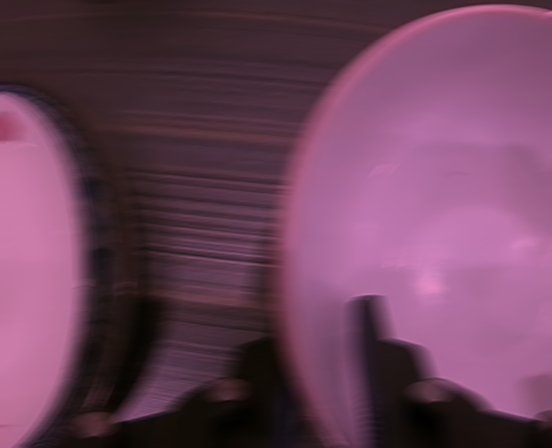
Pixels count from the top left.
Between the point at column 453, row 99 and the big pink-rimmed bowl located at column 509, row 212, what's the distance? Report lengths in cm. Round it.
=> 6
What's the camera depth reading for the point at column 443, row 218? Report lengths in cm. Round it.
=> 16
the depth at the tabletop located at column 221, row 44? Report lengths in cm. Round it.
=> 21
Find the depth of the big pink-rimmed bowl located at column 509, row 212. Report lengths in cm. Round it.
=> 16
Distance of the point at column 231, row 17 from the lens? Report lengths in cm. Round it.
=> 21
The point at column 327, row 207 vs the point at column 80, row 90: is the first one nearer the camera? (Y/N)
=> Y.
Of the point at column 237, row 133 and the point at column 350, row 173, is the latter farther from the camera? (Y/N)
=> N.
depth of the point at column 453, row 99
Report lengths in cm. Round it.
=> 14
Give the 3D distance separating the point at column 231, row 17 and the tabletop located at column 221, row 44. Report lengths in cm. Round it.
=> 2
